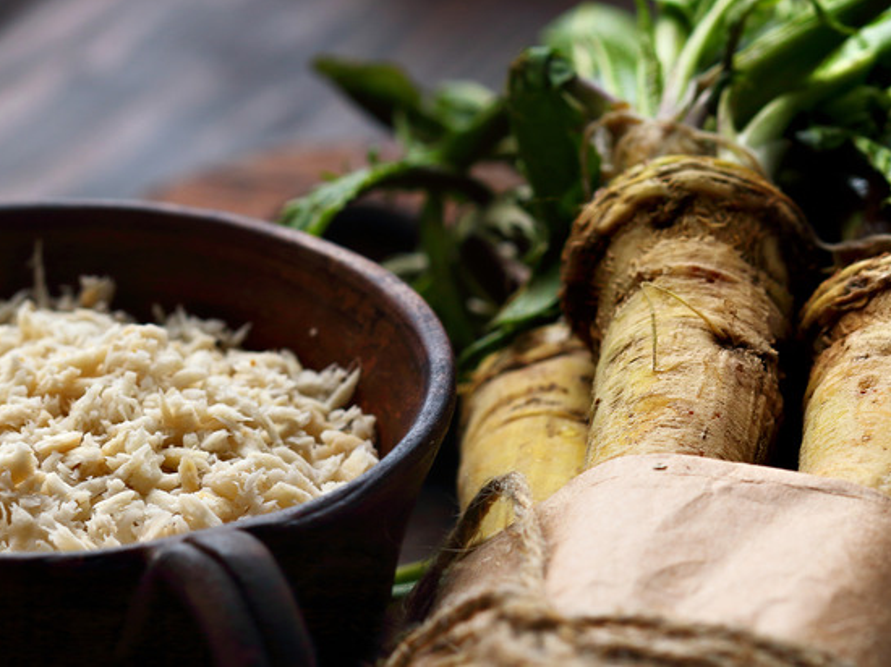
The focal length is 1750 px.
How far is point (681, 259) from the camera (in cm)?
31.2
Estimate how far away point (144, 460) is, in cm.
27.8
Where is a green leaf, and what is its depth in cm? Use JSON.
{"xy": [373, 180], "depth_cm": 36.9}
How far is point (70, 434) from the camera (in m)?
0.279
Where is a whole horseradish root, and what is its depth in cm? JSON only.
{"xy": [686, 308], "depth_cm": 30.5}
